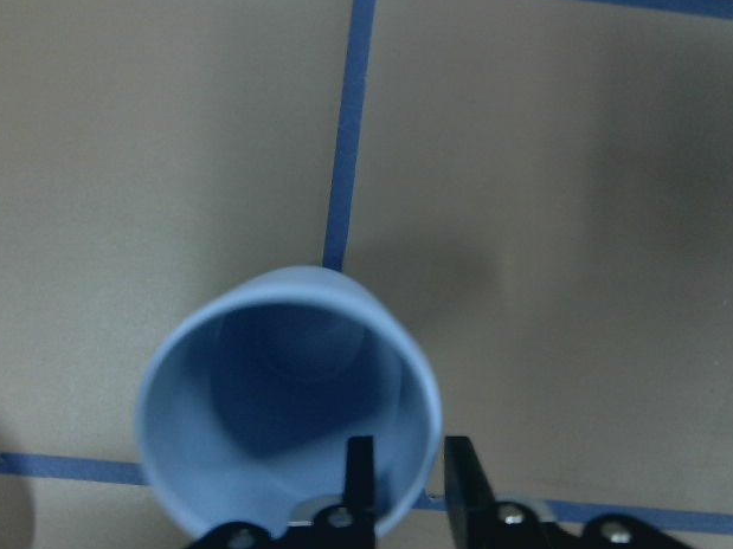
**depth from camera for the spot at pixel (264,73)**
9.6 inches

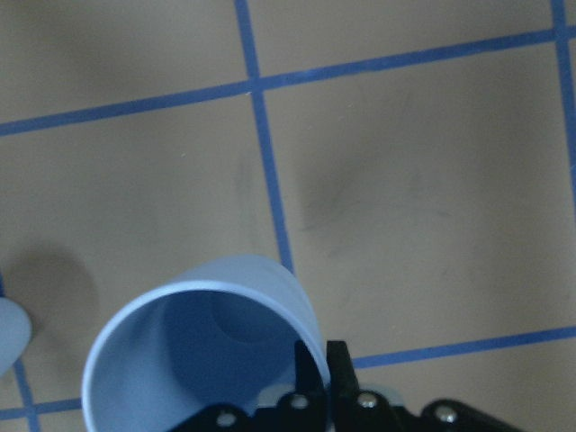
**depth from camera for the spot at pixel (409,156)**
12.8 inches

